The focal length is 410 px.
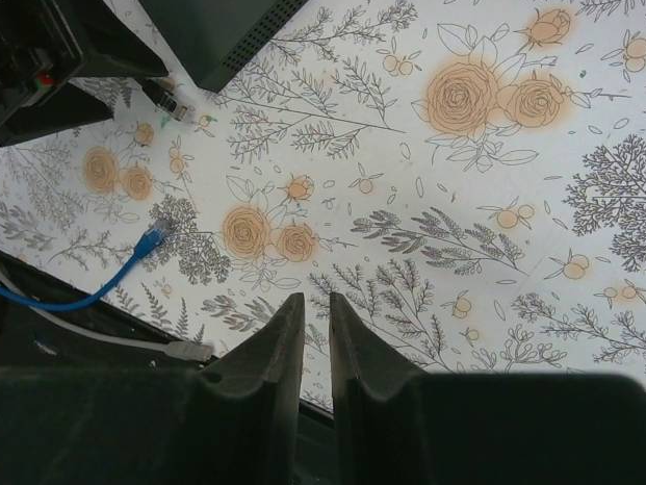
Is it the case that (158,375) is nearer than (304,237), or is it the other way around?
(158,375)

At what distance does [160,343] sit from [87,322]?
9.0cm

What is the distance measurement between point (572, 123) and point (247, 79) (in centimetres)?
20.6

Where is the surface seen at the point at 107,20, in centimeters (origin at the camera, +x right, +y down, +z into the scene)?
(-13.2, -13.6, 24.9)

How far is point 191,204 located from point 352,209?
12.9cm

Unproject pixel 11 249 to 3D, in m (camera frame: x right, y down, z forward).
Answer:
(-0.306, 0.007, 0.395)

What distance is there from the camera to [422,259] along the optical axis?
0.868ft

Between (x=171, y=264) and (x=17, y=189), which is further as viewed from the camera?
(x=17, y=189)

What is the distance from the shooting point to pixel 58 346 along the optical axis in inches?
15.52

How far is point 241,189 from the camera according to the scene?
30.1cm

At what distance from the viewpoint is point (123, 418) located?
31 mm

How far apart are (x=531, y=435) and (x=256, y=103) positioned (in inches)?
11.30

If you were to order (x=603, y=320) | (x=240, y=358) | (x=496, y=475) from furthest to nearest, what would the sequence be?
(x=603, y=320) > (x=240, y=358) > (x=496, y=475)

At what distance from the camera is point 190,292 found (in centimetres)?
33.0

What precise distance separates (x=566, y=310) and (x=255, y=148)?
22.7 centimetres

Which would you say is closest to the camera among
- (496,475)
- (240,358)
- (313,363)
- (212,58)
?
(496,475)

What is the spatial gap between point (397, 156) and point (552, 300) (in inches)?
5.02

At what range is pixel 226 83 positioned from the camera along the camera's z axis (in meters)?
0.289

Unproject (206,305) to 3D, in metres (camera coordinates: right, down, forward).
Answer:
(-0.094, 0.051, 0.327)

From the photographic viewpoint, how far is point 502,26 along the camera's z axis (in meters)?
0.231

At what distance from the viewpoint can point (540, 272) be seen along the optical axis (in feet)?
0.796

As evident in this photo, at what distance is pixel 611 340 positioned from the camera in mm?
235

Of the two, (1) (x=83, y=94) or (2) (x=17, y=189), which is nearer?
(1) (x=83, y=94)
